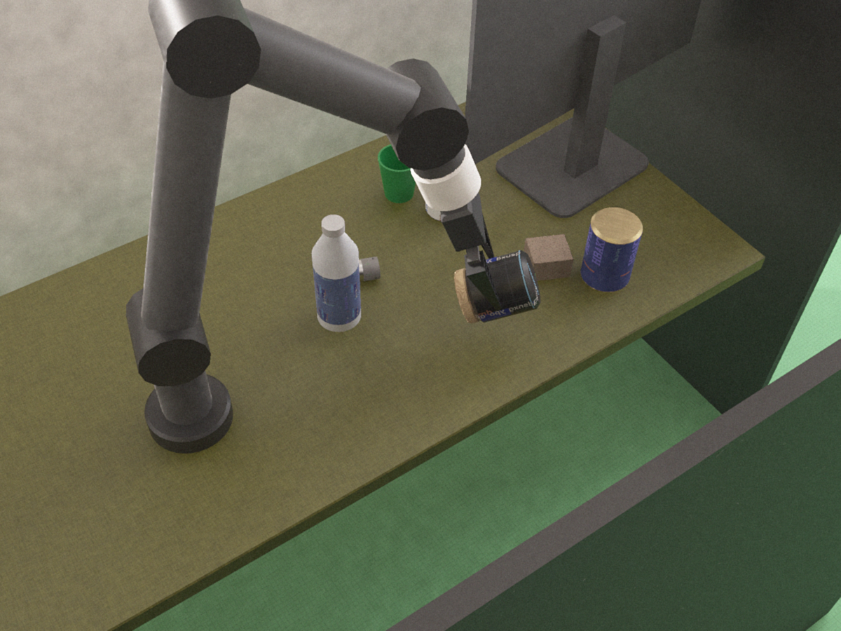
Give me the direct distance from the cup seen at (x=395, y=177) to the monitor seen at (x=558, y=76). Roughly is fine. 1 ft
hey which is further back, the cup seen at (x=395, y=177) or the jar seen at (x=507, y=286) The cup
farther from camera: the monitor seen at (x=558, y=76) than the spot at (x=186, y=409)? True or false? True
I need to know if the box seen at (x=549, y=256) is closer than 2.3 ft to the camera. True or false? False
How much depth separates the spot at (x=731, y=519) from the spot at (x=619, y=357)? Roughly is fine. 4 ft
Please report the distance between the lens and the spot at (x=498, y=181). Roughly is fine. 5 ft
